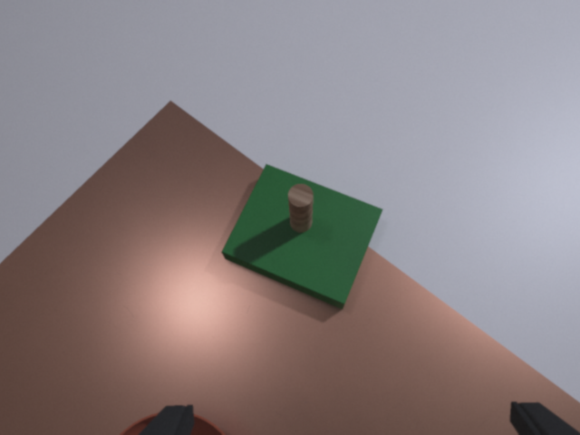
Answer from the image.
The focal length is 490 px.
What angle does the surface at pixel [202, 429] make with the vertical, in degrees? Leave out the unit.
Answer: 34
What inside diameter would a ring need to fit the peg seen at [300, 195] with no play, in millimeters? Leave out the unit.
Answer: 16
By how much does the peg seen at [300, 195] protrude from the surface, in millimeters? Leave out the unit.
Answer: 49
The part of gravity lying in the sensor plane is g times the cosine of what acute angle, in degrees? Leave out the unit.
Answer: 69
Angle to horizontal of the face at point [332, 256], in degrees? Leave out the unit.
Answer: 0
